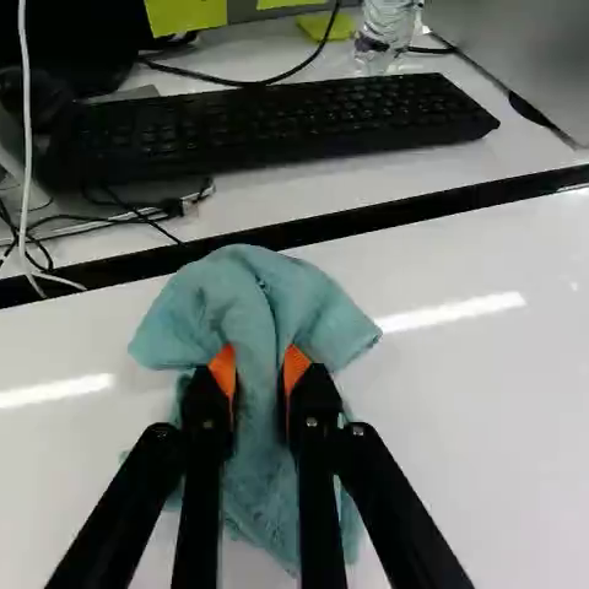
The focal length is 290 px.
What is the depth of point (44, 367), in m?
0.216
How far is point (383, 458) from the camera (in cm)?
11.1
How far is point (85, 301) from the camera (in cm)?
24.2
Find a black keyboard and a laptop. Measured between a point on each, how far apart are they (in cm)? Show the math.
Black keyboard: pixel (230, 129), depth ≈ 27.8 cm
Laptop: pixel (566, 54), depth ≈ 27.3 cm
Difference in the image plane ≈ 34.4 cm
Depth difference = 27.8 − 27.3 = 0.5 cm
Total distance = √(difference in the image plane² + depth difference²) = √(34.4² + 0.5²) = 34.4 cm
